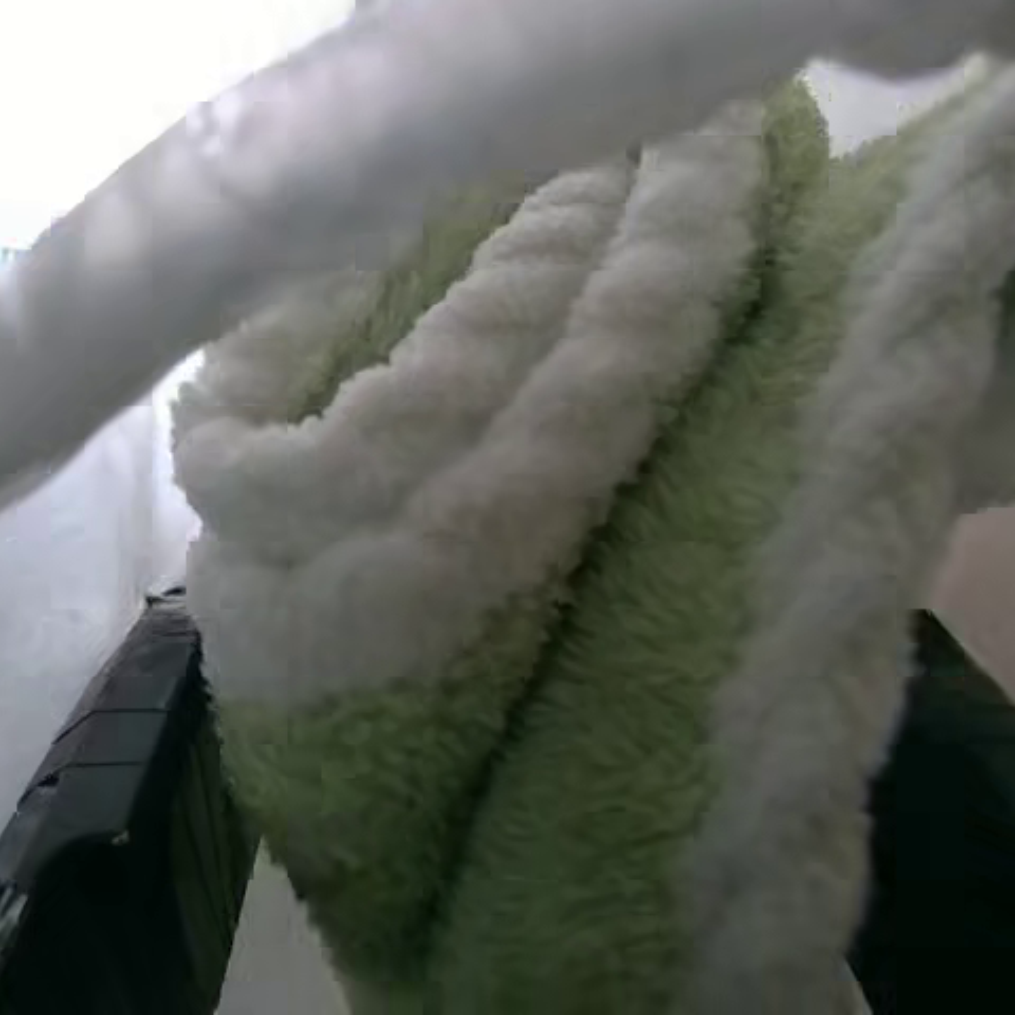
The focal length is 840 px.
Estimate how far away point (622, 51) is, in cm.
6.9
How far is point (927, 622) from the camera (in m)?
0.068
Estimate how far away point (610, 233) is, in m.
0.068
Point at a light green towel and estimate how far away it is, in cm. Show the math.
Location: (550, 637)
Edge pixels: (204, 523), (954, 523)
Span in pixels = 954 - 204 = 750 px
Real span ≈ 5.3 cm
Depth = focal length · real span / span in pixels = 840 · 5.3 / 750 = 5.9 cm
